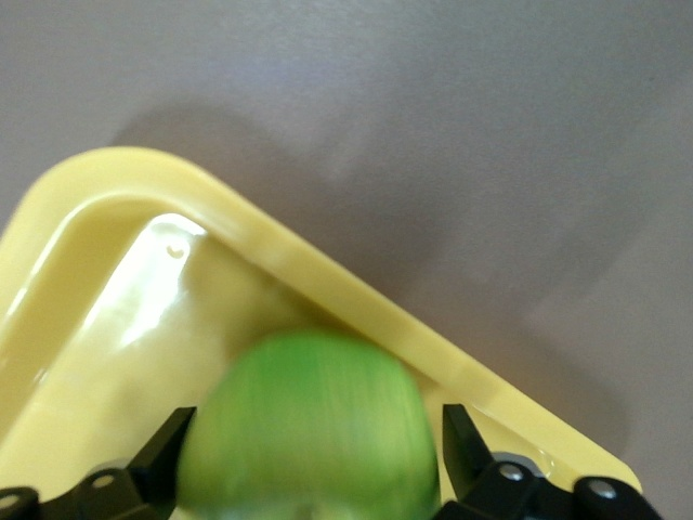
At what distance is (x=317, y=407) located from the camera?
107mm

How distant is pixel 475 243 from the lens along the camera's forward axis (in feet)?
0.52

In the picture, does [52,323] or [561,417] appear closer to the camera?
[52,323]

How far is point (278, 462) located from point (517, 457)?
104mm

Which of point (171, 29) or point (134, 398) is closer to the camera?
point (171, 29)

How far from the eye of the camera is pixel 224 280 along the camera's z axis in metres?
0.15

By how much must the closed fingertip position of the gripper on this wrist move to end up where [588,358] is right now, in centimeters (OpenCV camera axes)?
(11.4, -1.8, 1.5)

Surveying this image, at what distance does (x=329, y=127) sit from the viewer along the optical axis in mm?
141

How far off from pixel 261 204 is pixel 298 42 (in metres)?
0.05

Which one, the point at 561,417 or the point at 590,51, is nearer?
the point at 590,51

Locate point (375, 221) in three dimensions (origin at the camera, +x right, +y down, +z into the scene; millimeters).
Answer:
(9, -15, 153)

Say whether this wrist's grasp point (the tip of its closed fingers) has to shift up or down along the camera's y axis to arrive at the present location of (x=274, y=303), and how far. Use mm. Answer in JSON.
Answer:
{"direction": "up", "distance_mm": 45}

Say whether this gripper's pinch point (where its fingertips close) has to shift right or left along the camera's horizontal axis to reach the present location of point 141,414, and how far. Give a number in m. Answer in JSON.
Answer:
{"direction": "left", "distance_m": 0.070}

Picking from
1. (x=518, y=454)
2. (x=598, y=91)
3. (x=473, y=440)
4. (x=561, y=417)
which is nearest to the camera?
(x=473, y=440)

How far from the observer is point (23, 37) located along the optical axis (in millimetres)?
127

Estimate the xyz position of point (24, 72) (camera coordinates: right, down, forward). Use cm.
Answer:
(-10.1, -5.9, 13.0)

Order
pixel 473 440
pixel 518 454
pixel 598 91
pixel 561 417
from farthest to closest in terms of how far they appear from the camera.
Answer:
pixel 561 417, pixel 518 454, pixel 598 91, pixel 473 440

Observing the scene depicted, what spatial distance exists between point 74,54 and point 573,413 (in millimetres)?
237

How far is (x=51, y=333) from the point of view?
5.37 inches

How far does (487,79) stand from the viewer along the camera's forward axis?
0.14 m

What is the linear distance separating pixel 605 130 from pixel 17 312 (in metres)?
0.20

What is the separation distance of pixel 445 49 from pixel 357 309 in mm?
89

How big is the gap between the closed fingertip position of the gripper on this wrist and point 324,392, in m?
0.06

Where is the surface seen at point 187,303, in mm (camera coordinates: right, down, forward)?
(-57, 15, 148)

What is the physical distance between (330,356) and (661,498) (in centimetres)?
20.6

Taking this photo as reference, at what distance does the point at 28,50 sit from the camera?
12.8 cm

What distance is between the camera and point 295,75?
0.444 ft
